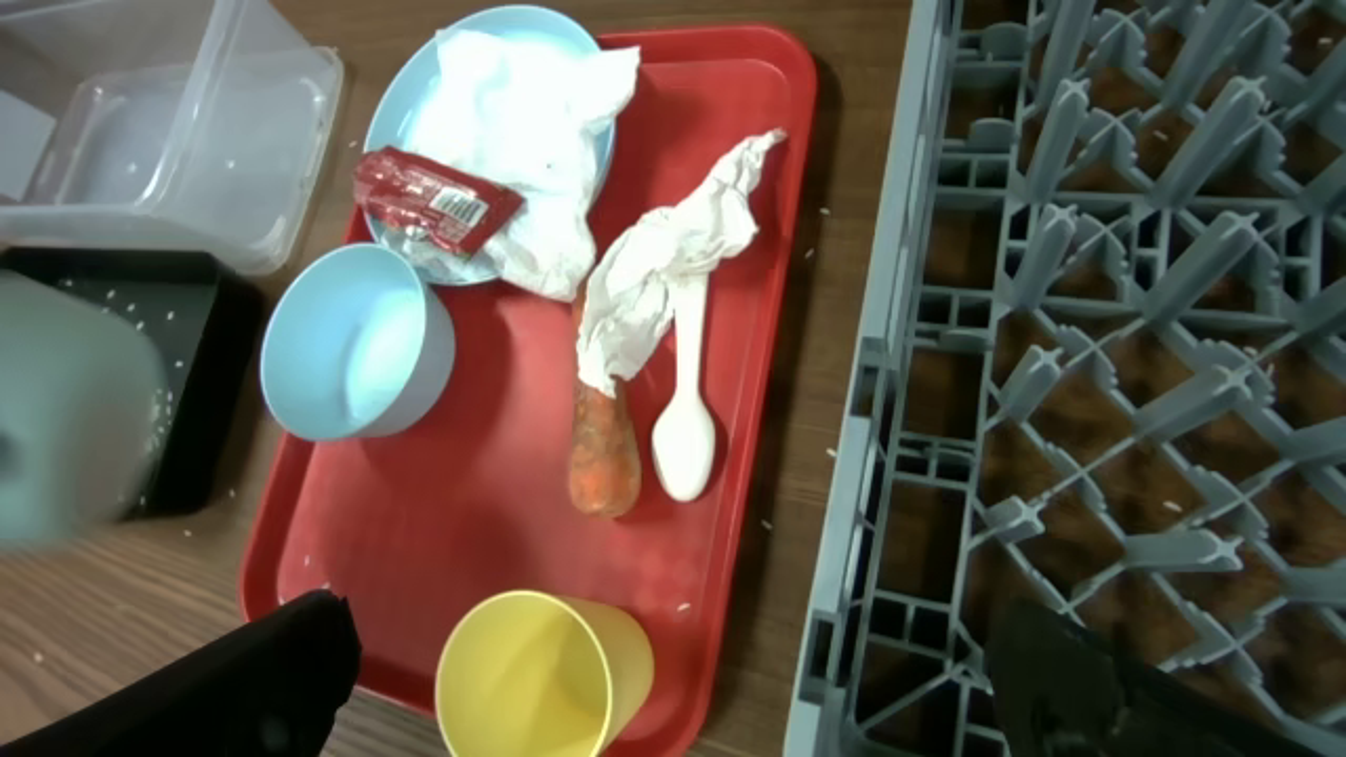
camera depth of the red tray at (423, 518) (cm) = 39.5
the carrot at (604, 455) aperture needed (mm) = 32
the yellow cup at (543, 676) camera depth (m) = 0.313
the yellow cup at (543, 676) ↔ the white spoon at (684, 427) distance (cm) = 13.5
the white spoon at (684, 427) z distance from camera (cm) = 35.0
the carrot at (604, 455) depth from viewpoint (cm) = 33.1
